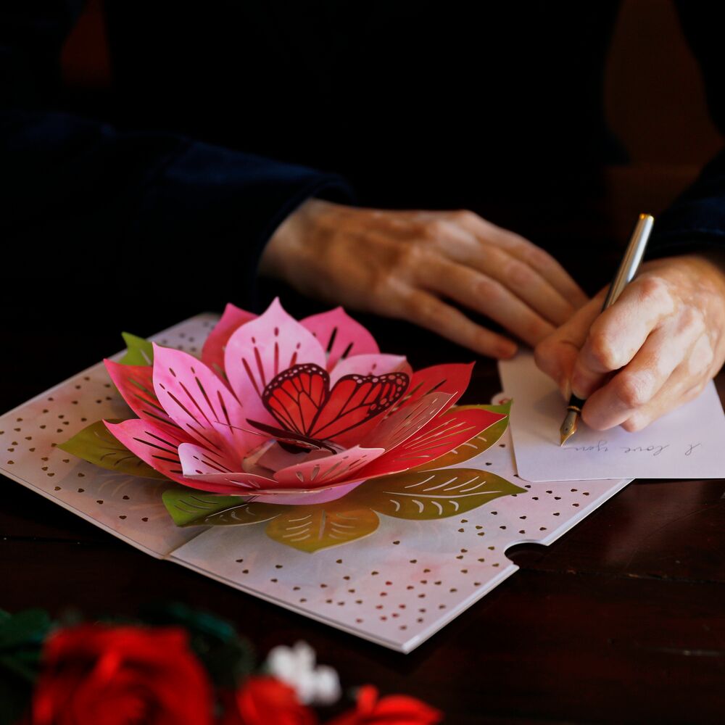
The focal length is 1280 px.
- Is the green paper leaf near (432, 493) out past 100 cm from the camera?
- no
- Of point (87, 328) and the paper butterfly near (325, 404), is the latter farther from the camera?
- no
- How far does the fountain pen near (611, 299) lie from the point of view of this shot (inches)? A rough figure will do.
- Depth: 26 in.
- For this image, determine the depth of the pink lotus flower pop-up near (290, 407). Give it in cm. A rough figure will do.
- Somewhere near 57 cm.
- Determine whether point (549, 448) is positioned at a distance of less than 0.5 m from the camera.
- no
